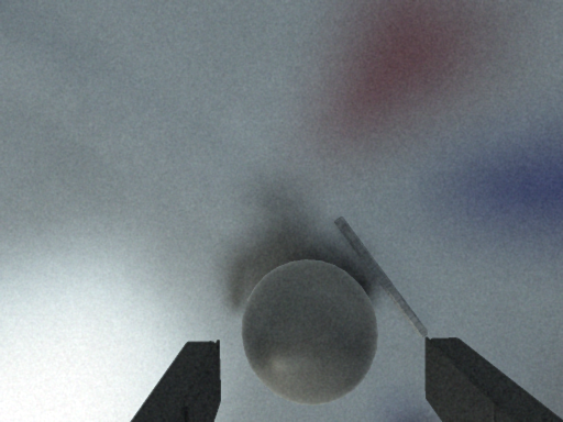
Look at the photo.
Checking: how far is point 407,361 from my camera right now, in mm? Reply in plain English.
The depth of point 407,361 is 162 millimeters.
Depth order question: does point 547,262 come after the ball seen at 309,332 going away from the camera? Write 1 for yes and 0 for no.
1
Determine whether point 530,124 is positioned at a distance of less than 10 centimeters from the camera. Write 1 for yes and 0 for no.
0
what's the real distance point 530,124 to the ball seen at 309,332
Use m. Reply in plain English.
The distance from point 530,124 to the ball seen at 309,332 is 0.155 meters.
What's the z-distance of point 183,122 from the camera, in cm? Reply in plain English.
The z-distance from the camera to point 183,122 is 15.6 centimeters.
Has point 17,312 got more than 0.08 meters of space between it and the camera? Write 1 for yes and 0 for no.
1
